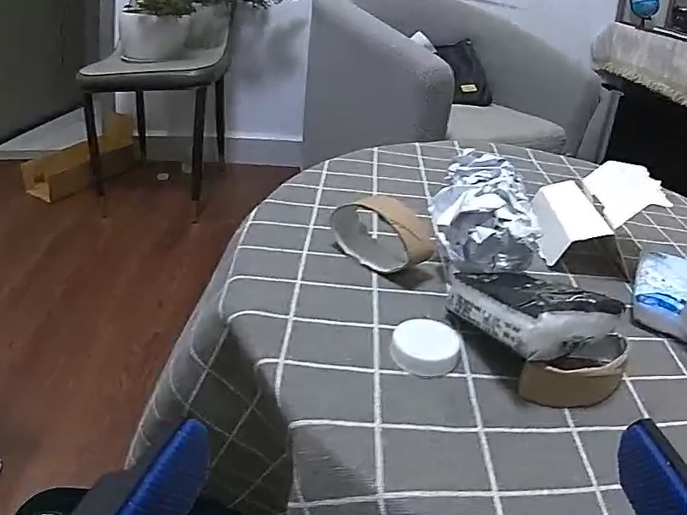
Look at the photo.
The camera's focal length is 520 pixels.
If pixels are streamed from the bottom row upward, does the brown tape roll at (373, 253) arrive before the white round lid? no
A scanner reads this picture one horizontal line at a time, beginning with the top line. Which of the white round lid or the brown tape roll does it reach first? the brown tape roll
